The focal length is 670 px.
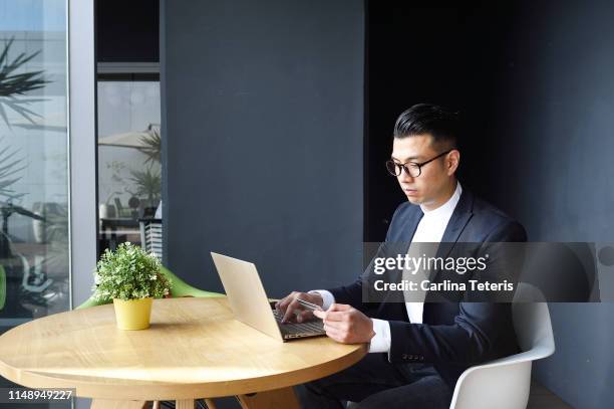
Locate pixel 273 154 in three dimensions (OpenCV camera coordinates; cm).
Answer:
(-19, -28, 375)

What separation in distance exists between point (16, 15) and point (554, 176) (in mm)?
3510

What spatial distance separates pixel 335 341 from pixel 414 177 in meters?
0.79

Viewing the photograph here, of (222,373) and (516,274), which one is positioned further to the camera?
(516,274)

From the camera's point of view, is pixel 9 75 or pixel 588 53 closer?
pixel 9 75

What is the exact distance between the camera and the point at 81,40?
11.8ft

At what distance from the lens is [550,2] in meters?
4.62

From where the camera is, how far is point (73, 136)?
3609 mm

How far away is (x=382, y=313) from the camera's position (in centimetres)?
260

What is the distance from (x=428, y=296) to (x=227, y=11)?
212cm

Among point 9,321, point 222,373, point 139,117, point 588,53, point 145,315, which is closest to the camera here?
point 222,373

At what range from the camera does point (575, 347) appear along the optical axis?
14.0 feet

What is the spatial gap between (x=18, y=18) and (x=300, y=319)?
236cm

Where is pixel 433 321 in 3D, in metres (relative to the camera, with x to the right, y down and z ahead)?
(0.45, 0.41, 2.33)

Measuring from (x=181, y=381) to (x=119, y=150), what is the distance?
23.2 feet

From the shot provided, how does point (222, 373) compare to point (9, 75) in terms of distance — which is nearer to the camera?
point (222, 373)

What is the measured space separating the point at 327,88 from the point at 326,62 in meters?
0.15

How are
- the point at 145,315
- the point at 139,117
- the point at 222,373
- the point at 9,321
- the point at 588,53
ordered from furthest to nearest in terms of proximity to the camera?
the point at 139,117 > the point at 588,53 > the point at 9,321 > the point at 145,315 > the point at 222,373

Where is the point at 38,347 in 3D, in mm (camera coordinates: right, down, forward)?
(-770, 409, 1909)

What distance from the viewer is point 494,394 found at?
206 centimetres

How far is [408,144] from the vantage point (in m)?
2.50

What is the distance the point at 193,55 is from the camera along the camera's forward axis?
3.72m

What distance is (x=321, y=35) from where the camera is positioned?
3.74 meters
